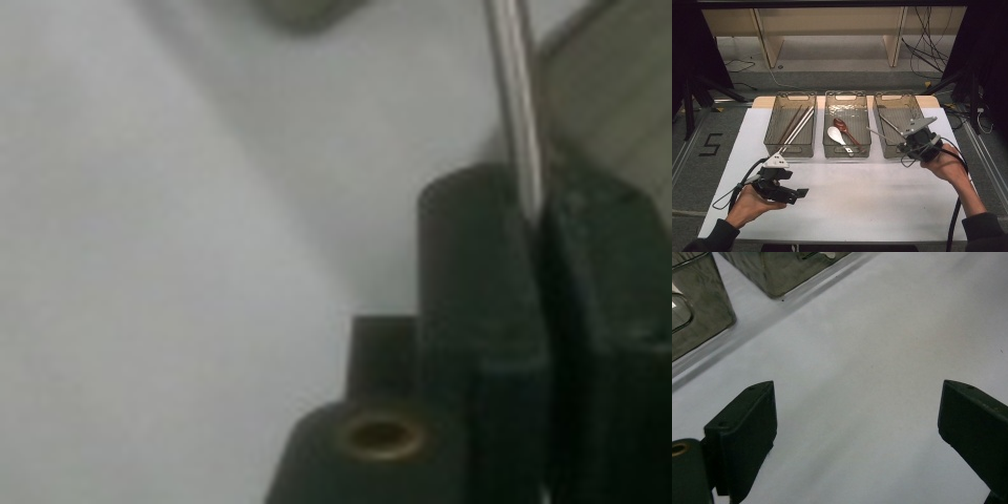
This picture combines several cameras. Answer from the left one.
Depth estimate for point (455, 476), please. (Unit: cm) approximately 6.7 cm
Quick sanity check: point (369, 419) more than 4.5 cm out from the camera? yes
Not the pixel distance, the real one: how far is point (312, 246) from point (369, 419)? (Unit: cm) approximately 16.8 cm
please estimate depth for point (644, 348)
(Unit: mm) approximately 74 mm
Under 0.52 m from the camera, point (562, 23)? yes
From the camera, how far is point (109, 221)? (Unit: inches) approximately 9.3 in
